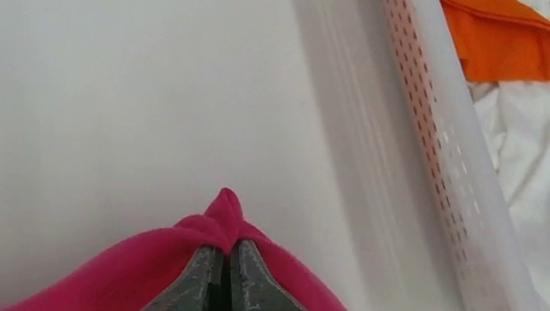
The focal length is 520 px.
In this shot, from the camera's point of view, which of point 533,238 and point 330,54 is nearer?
point 533,238

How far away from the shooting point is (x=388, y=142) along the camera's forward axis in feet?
1.155

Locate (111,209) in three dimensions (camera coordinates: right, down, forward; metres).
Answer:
(-0.096, 0.032, 0.298)

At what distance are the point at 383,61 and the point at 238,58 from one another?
0.103 meters

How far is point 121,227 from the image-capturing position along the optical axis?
11.66 inches

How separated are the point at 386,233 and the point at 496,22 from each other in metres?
0.148

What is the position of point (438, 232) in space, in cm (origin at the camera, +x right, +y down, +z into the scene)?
(10.5, 5.0, 33.9)

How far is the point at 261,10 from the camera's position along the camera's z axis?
36.4 centimetres

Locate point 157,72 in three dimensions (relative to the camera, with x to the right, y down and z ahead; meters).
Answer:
(-0.076, -0.053, 0.332)

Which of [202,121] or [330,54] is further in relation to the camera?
[330,54]

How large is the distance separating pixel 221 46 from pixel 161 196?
0.110m

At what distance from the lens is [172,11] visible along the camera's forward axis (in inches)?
13.72

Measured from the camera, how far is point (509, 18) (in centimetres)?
32.6

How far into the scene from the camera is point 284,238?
1.034 ft

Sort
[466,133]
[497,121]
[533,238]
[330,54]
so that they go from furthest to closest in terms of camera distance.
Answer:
1. [330,54]
2. [497,121]
3. [533,238]
4. [466,133]

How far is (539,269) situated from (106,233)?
23.3cm

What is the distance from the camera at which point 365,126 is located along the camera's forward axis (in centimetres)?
35.2

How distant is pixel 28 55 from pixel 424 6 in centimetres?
23.4

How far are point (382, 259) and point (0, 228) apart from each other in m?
0.226

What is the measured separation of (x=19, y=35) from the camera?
31.9cm

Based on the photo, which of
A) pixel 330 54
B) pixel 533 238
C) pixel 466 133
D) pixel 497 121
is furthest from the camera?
pixel 330 54

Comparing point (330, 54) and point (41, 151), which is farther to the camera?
point (330, 54)

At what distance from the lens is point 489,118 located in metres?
0.314
